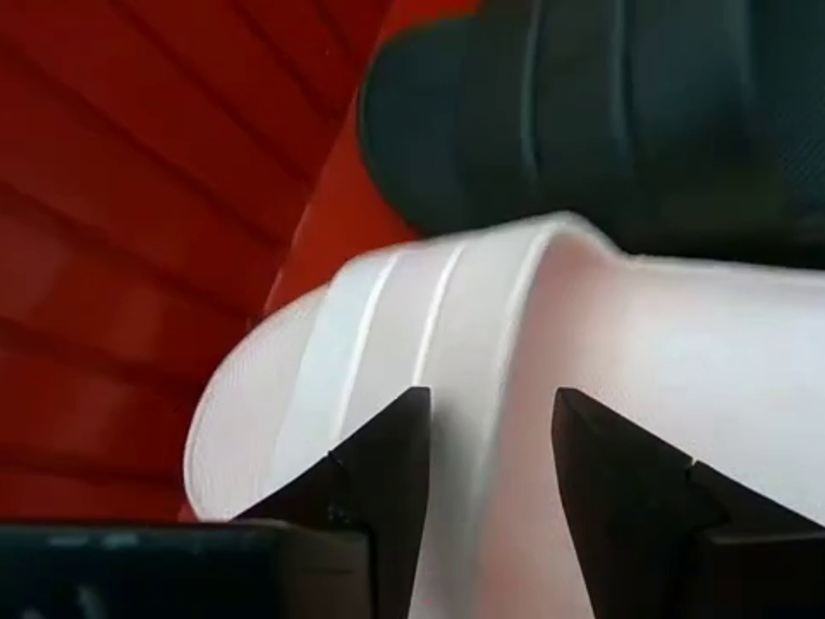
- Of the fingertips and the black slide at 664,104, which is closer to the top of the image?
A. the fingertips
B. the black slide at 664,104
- B
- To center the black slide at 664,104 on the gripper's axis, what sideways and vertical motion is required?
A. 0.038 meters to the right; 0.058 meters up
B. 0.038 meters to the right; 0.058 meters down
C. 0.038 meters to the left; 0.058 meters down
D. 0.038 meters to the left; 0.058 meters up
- A
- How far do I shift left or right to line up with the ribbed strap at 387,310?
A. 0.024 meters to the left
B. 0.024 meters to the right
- A
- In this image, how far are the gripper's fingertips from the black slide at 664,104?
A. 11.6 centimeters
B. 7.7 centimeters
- B
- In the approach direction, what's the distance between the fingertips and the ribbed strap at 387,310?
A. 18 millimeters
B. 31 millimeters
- B
